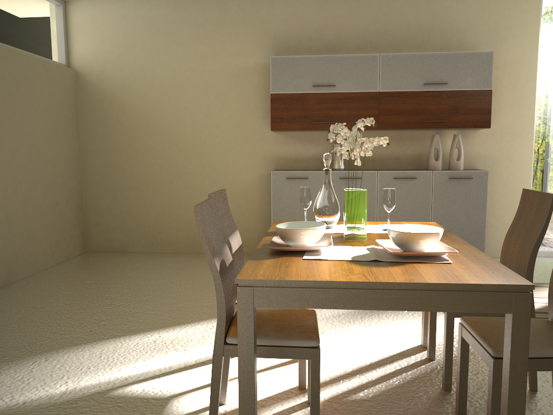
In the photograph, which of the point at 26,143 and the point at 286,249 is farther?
the point at 26,143

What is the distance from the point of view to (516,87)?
526cm

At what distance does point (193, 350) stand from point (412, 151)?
3.55 metres

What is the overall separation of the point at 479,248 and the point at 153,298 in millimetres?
3431

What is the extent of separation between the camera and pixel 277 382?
101 inches

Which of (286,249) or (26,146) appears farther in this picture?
(26,146)

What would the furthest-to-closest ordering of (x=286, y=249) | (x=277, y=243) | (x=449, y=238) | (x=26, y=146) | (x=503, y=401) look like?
(x=26, y=146) → (x=449, y=238) → (x=277, y=243) → (x=286, y=249) → (x=503, y=401)

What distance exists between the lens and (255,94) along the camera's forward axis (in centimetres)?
553

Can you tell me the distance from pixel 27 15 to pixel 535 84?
5.45m

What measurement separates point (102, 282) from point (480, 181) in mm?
3984

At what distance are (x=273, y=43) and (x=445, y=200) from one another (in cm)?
259

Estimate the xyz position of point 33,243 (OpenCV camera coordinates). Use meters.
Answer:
(-2.47, 0.37, 4.87)

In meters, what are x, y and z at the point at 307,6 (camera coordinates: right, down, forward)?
(0.34, -2.25, 5.37)

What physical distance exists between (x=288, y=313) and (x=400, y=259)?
0.60m

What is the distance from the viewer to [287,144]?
556cm

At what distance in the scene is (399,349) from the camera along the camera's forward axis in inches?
117

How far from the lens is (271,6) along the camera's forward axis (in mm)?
5402

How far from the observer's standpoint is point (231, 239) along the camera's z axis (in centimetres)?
260

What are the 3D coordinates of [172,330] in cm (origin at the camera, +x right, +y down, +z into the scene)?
(-72, 86, 332)

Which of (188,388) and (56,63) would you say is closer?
(188,388)

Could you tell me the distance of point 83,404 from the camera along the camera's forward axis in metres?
2.36

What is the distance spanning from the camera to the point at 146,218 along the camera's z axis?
19.1 ft

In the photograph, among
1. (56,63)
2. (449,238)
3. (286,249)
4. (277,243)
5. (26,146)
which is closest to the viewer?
(286,249)
